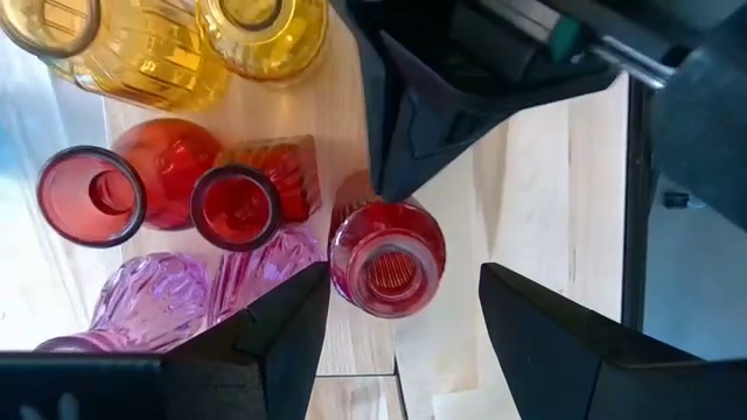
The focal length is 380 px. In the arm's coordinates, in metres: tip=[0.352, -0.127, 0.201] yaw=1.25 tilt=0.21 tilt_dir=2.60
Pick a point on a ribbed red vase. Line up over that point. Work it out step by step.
Ribbed red vase: at (388, 259)
Going straight down, the gripper lands at: (397, 246)
Gap right in the picture: about -0.003 m
Gap up in the picture: about -0.005 m
Picture right, in the arm's axes = (cos(yaw), sin(yaw)) = (cos(1.25), sin(1.25)) = (0.315, 0.949)
Picture up, in the arm's axes = (-sin(yaw), cos(yaw)) = (-0.949, 0.315)
Move = gap right * picture right + gap up * picture up = -0.003 * (0.315, 0.949) + (-0.005) * (-0.949, 0.315) = (0.004, -0.004) m
Target = tip + move = (0.352, -0.127) + (0.004, -0.004) = (0.356, -0.131) m
Distance to move = sqrt(0.004^2 + (-0.004)^2) = 0.006 m
Lined up before the move (within 0.02 m)? 0.006 < 0.02, so yes
